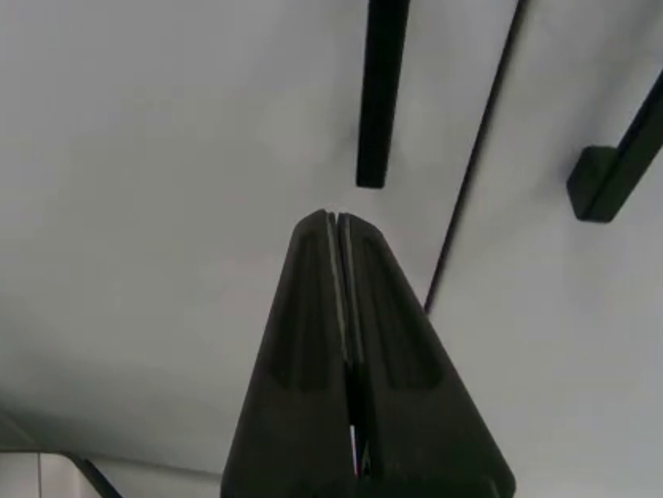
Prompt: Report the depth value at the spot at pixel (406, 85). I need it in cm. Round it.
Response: Roughly 17 centimetres from the viewpoint.

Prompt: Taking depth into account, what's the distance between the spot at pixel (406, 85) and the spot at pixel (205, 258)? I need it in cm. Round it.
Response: That's roughly 14 centimetres.

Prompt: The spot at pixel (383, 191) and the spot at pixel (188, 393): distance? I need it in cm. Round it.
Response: Looks like 27 centimetres.

